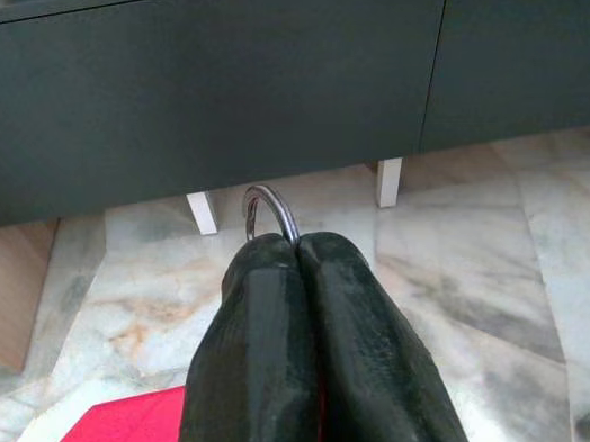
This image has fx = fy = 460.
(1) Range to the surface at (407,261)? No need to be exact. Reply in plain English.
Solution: As far as I can tell, the surface at (407,261) is 36 in from the camera.
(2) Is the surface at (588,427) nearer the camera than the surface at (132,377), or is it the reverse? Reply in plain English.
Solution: Between the surface at (132,377) and the surface at (588,427), the nearer to the camera turns out to be the surface at (588,427).
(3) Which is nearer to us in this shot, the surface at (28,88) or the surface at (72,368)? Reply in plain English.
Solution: Comparing the surface at (28,88) and the surface at (72,368), the smaller distance from the camera belongs to the surface at (28,88).
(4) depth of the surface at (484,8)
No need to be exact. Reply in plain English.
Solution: Measured from the camera, the surface at (484,8) is 25 in away.
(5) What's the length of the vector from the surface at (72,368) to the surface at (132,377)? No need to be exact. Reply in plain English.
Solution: Taking depth into account, the surface at (72,368) and the surface at (132,377) are 5 in apart.
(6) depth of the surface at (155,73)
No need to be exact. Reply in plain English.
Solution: The z-distance from the camera to the surface at (155,73) is 24 in.
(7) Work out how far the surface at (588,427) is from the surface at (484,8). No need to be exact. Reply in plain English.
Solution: The distance of the surface at (588,427) from the surface at (484,8) is about 25 in.
